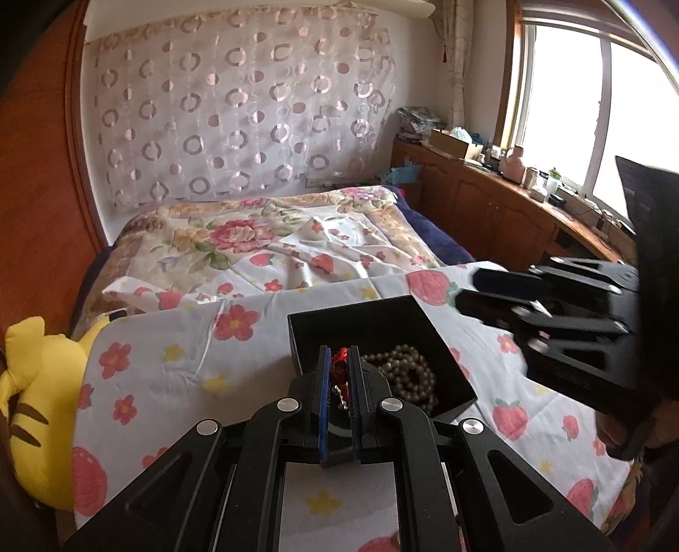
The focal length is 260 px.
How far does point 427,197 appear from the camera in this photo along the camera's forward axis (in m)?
1.770

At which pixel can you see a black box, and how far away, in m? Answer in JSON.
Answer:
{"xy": [352, 314], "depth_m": 0.247}

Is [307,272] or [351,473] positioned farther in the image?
[307,272]

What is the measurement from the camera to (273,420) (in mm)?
70

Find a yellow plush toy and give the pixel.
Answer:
(30, 404)

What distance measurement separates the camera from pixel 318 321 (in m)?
0.238

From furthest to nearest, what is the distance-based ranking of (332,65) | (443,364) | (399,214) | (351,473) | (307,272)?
(332,65) → (399,214) → (307,272) → (443,364) → (351,473)

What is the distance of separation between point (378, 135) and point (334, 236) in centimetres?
141.6

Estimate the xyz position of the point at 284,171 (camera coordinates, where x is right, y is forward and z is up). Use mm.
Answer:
(-424, 1846, 902)

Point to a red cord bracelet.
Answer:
(340, 365)

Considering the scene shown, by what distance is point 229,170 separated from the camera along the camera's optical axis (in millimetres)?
1667

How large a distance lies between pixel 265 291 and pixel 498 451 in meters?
0.729

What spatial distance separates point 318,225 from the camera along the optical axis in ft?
3.169

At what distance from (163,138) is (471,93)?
2.335 metres

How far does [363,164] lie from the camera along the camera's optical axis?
1969mm

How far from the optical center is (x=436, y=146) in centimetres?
158.1

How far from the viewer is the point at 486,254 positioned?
1.397 meters

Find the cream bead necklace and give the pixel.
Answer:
(403, 374)

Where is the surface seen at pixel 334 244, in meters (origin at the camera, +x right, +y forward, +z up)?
(-0.016, 0.916, 0.155)

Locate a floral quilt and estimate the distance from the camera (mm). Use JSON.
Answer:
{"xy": [238, 229], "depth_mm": 988}

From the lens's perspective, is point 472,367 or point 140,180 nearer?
point 472,367

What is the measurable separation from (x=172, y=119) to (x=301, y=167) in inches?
42.58
